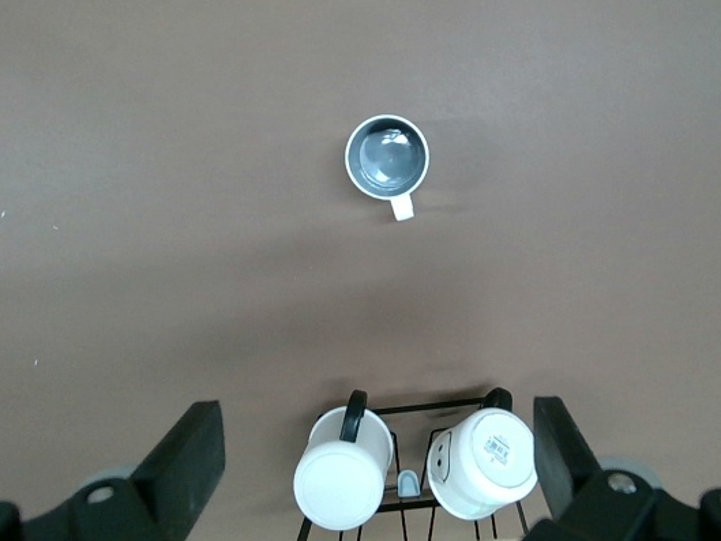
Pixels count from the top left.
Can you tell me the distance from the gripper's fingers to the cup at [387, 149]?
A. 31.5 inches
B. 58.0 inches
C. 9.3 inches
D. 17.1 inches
D.
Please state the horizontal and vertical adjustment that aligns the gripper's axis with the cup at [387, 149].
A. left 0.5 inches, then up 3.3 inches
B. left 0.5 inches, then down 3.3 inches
A.
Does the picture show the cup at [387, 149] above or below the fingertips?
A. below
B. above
B.
